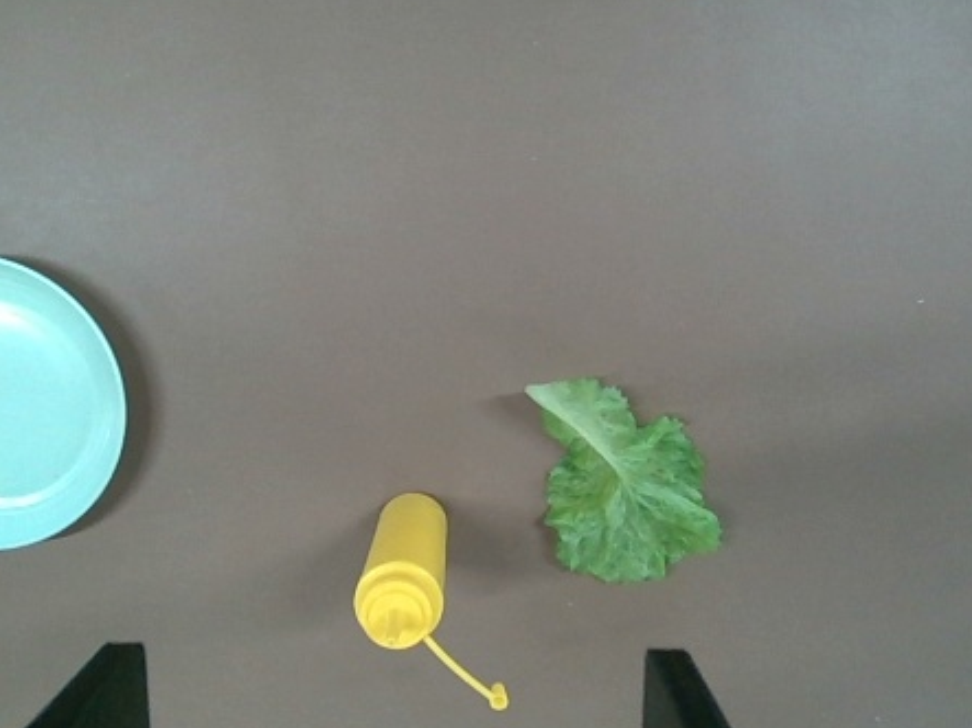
[request] In which direction, leftward or rightward from the camera, would a sideways sweep of the yellow squeeze bottle near column 398, row 599 bring it into contact with the green lettuce leaf?
[reply] Rightward
[request] Two claims: the yellow squeeze bottle near column 398, row 599 is to the left of the green lettuce leaf, or the yellow squeeze bottle near column 398, row 599 is to the right of the green lettuce leaf, from the camera's view. Which direction appears in the false claim: right or left?
[reply] Right
